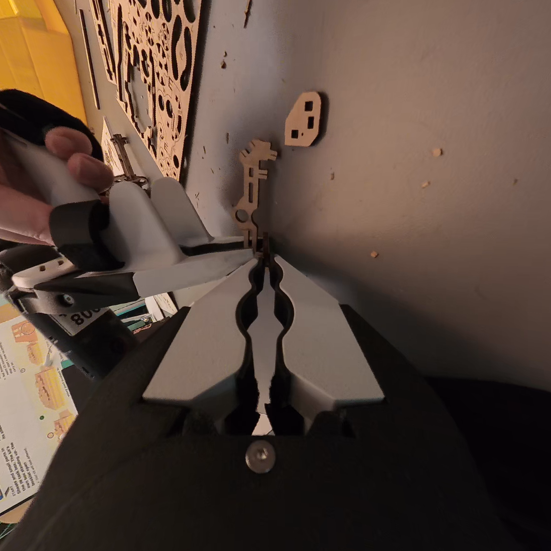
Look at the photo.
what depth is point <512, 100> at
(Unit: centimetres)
6 cm
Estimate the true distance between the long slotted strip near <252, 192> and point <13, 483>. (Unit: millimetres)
605 mm
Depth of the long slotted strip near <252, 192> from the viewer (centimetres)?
14 cm
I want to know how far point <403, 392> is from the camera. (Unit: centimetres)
7 cm
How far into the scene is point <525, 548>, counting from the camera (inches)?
3 in
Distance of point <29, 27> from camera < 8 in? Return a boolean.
false
